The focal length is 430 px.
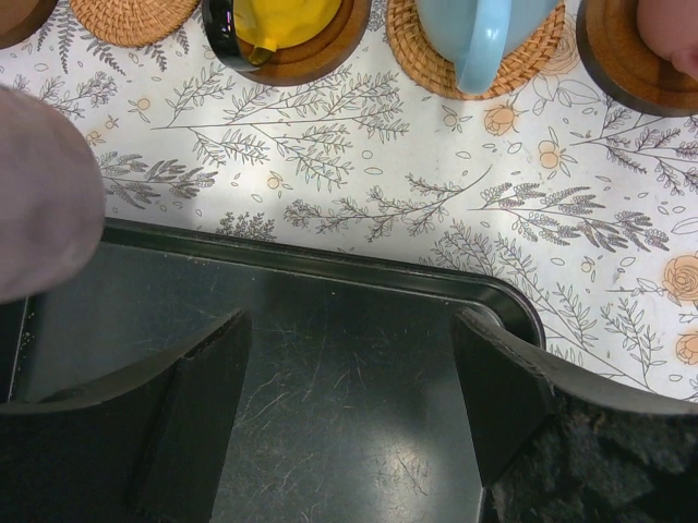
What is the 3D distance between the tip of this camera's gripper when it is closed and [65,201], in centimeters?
11.4

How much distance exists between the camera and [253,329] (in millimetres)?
267

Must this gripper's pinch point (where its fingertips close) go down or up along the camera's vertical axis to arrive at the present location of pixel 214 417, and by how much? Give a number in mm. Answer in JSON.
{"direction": "down", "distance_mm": 21}

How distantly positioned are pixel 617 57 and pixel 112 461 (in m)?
0.302

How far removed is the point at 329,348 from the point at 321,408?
37 millimetres

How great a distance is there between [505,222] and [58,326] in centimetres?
29.6

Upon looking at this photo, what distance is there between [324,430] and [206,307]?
10.6 centimetres

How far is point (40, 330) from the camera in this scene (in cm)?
28.2

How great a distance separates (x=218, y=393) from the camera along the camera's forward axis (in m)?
0.116

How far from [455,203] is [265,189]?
11.9cm

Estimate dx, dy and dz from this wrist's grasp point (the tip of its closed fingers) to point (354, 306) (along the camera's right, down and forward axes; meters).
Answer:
(0.002, 0.006, 0.112)

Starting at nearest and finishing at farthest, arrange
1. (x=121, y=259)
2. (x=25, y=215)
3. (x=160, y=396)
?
1. (x=160, y=396)
2. (x=25, y=215)
3. (x=121, y=259)

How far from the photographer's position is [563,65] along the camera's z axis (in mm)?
257

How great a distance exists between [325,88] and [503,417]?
0.767 ft

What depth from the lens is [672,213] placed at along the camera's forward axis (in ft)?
0.805

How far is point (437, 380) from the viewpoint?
0.830ft

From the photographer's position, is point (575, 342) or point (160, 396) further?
point (575, 342)

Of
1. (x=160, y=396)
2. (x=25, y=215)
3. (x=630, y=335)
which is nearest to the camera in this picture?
(x=160, y=396)

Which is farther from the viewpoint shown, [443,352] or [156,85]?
[156,85]

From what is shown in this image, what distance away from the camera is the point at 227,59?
20.8cm

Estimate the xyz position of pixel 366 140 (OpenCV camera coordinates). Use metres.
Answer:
(0.009, -0.079, 0.267)

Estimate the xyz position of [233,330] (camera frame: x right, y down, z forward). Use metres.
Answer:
(-0.036, 0.020, 0.130)

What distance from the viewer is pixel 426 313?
0.840 ft

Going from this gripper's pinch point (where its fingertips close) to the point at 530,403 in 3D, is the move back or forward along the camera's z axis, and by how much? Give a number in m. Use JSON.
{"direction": "back", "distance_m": 0.065}

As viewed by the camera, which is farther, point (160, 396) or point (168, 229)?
point (168, 229)

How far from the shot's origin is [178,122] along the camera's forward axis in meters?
0.281

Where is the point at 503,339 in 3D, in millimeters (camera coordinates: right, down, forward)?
(39, 19, 111)
